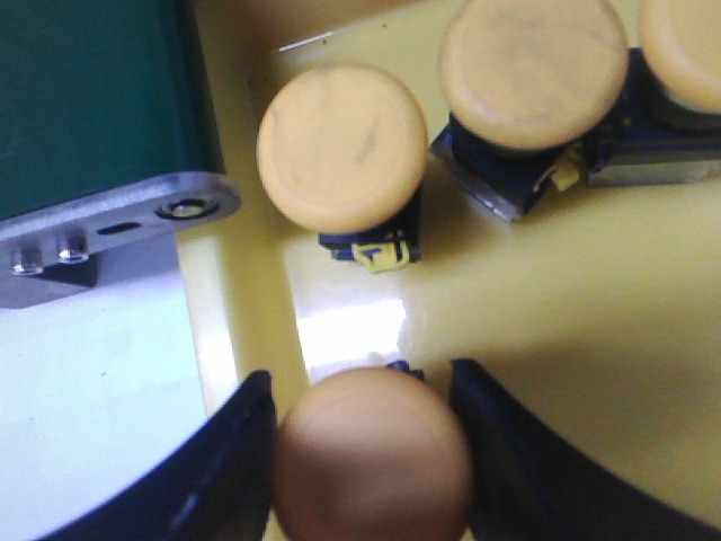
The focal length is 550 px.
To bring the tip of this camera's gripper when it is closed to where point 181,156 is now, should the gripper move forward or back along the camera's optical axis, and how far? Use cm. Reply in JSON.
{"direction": "forward", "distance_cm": 1.9}

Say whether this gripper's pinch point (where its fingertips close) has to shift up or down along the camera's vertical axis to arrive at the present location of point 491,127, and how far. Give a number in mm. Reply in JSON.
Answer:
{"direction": "up", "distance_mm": 59}

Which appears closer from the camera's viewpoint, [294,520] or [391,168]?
[294,520]

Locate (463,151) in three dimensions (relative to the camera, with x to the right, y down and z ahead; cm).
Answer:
(3.1, -3.1, 16.1)

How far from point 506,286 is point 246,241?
0.088 metres

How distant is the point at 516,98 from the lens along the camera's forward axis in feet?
0.376

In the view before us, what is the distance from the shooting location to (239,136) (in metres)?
0.194

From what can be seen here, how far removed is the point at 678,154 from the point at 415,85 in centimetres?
8.9

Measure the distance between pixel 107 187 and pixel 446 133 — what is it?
0.099 metres

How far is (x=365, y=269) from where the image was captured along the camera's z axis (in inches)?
7.66

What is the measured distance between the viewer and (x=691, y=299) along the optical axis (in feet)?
0.570

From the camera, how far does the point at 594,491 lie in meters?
0.068

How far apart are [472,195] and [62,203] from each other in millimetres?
122

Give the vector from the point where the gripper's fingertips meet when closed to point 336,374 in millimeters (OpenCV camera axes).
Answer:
(-7, -11, -15)

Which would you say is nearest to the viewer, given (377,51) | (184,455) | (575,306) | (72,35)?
(184,455)

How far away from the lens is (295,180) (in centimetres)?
12.0

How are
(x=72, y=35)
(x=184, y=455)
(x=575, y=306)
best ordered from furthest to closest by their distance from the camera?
(x=575, y=306) → (x=72, y=35) → (x=184, y=455)

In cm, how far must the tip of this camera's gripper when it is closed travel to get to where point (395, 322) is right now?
7.5

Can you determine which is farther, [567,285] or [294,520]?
[567,285]

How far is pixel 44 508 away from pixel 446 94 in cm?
20.2

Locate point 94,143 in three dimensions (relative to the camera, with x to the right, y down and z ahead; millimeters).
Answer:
(-66, -28, 140)

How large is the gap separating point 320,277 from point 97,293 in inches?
3.44

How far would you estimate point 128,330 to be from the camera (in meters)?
0.208

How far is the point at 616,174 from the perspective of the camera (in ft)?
0.548

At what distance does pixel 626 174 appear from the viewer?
0.547ft

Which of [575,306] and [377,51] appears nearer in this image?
[575,306]

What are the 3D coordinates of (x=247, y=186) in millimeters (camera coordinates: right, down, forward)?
(-38, -25, 194)
